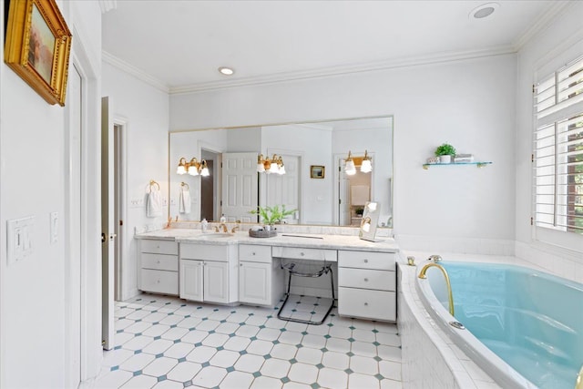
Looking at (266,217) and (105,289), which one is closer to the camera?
(105,289)

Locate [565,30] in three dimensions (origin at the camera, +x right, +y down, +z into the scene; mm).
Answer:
(1905, -1141, 1952)

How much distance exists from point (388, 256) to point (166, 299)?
8.01 feet

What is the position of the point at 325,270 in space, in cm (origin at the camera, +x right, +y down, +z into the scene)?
(35, 78, 288)

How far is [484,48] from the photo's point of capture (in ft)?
8.61

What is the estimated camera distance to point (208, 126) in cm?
356

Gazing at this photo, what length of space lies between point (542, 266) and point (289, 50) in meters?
2.82

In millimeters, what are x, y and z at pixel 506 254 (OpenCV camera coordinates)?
(2012, 564, 2631)

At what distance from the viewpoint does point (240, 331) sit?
244 cm

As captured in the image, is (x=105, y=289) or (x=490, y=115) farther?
(x=490, y=115)

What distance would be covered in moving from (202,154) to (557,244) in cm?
354

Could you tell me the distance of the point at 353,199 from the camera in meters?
3.11

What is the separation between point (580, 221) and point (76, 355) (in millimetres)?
3177

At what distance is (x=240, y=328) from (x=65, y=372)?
4.92ft

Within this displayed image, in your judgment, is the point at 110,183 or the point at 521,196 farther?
the point at 521,196

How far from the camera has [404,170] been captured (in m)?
2.92

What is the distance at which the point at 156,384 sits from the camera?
176 centimetres

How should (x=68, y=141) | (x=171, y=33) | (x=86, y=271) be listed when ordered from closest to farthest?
(x=68, y=141), (x=86, y=271), (x=171, y=33)

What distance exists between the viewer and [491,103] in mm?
2676

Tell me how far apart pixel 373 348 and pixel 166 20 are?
3.08 meters

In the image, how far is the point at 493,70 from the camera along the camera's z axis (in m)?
2.66

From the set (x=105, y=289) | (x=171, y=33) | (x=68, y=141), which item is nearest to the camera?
(x=68, y=141)

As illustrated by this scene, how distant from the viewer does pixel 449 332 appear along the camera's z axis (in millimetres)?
1256
